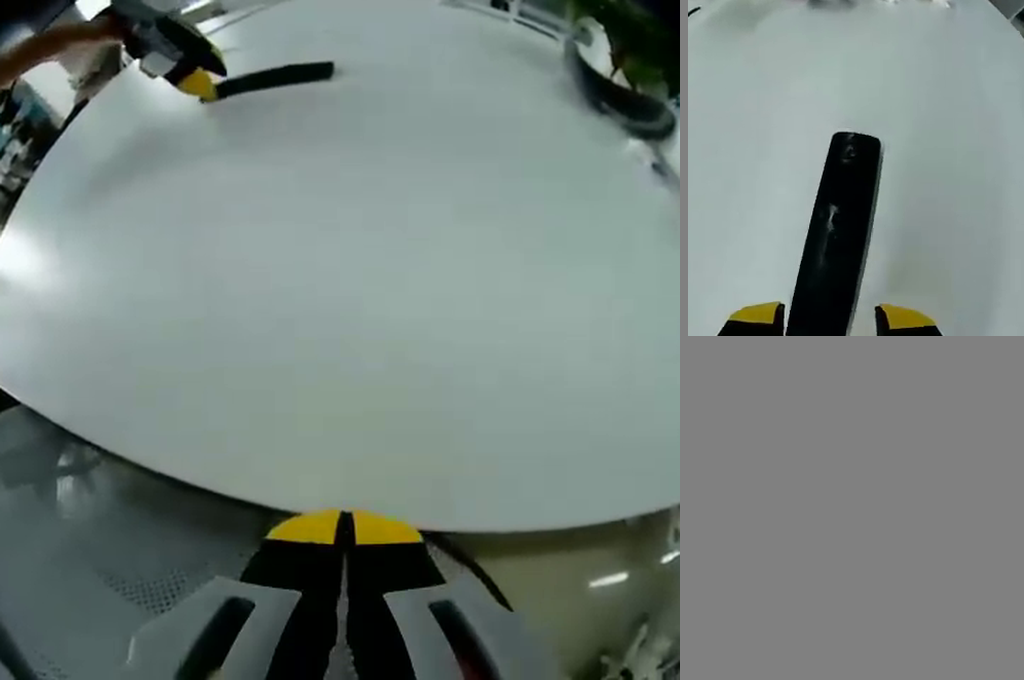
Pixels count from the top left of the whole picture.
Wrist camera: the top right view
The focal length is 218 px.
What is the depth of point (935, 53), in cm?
20.9
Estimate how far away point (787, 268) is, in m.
0.14
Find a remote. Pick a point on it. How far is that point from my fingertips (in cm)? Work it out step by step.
Where the fingertips would meet: at (830, 281), depth: about 12.4 cm
Remote: at (836, 240), depth: about 13.7 cm
Forward = object depth - fingertip depth = 13.7 - 12.4 = 1.3 cm
Right of the fingertips: about 0.4 cm
Down from the fingertips: about -2.3 cm
Straight-line distance = sqrt(forward^2 + right^2 + down^2) = sqrt(1.3^2 + 0.4^2 + (-2.3)^2) = 2.7 cm
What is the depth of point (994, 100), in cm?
18.5
